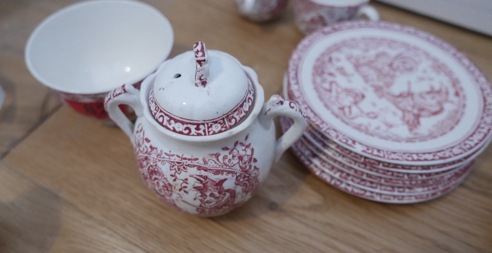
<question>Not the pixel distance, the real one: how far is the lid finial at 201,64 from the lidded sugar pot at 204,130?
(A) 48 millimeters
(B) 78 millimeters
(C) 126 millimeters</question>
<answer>A</answer>
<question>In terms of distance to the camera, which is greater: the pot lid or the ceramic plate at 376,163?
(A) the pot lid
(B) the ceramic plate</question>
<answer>B</answer>
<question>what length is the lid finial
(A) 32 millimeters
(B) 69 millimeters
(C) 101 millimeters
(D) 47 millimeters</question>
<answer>A</answer>
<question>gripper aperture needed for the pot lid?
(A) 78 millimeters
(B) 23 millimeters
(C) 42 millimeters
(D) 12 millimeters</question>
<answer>A</answer>
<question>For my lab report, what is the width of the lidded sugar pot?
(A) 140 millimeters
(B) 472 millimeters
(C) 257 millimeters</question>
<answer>A</answer>
